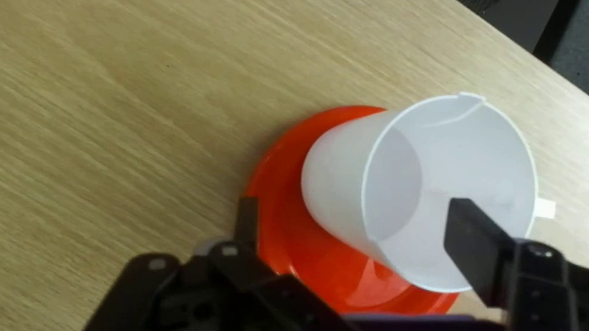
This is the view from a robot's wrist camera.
1. Quick sanity check: the point at (162, 235) more than 18 inches out from the camera? Write 1 for yes and 0 for no.
0
2. distance the point at (135, 253) and the point at (337, 76)
Report lengths in inches.
Estimated: 5.9 inches.
3. I need to know which is nearer the camera, the point at (135, 253) or the point at (337, 76).
The point at (135, 253) is closest.
4. Calculate the distance from the point at (49, 33) to the point at (71, 220). Report lengths in inches.
3.9 inches or so.
5. Which one is more distant from the lens: the point at (416, 32) or the point at (71, 220)?
My answer is the point at (416, 32).
6. Can you tell how far the point at (244, 128) is from the camera, in inches?
Depth: 9.6 inches.
7. Estimate, in the real 3D scene, the distance from the point at (416, 32) to the point at (244, 128). Report lengths in inches.
Around 4.9 inches, point to point.
